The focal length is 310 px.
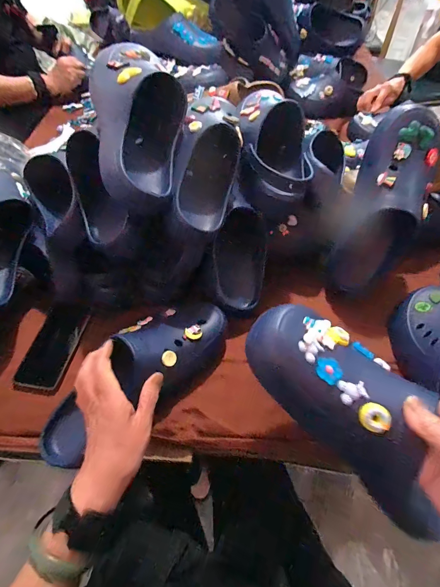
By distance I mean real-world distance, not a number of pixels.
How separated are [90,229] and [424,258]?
0.720 meters

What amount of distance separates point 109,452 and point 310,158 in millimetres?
522

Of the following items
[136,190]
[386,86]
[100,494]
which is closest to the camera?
[100,494]

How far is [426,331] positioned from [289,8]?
0.970 metres

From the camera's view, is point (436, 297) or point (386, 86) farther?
point (386, 86)

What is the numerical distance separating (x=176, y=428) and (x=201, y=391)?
0.064m

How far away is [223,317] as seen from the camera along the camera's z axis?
503 millimetres

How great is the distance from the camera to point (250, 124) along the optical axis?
0.508 meters

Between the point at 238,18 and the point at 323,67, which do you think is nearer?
the point at 238,18

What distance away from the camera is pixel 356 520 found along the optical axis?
2.735 feet

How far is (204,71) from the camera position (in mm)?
831

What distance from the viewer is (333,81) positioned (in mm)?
941

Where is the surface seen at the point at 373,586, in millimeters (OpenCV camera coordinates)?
(378, 721, 756)

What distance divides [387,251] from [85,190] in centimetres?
49.2

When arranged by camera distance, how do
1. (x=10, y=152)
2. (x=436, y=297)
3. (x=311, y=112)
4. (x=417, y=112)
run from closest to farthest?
(x=417, y=112) → (x=436, y=297) → (x=10, y=152) → (x=311, y=112)

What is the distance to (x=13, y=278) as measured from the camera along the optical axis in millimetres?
517

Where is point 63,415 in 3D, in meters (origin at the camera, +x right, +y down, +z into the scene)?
(-0.217, 0.169, 0.426)

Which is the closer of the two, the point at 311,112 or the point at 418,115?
the point at 418,115

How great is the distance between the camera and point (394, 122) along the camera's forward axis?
1.537 ft

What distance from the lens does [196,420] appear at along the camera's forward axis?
0.452 meters

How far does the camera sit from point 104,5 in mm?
1213

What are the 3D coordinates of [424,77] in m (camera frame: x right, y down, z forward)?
(0.658, -0.692, 0.986)

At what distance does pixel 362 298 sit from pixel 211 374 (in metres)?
0.300
